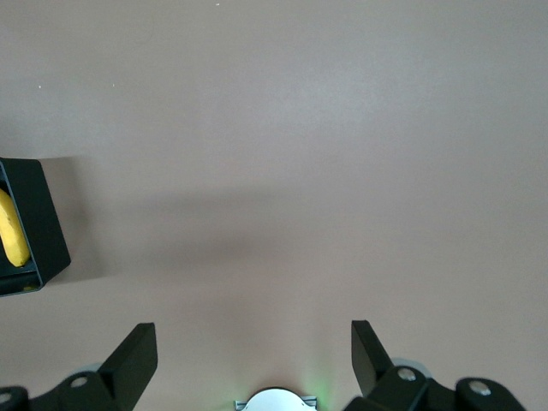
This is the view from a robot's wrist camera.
Quick one: depth of the box? Use inches. Leave out the unit.
23
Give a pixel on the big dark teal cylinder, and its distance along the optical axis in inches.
not in this picture
Where in the image can you see the banana?
(10, 229)
does the camera sit more than 60 in from pixel (512, 206)
nope
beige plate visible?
nope
Find the distance between pixel (460, 154) and the camera. Use inches. Leave out the unit.
25
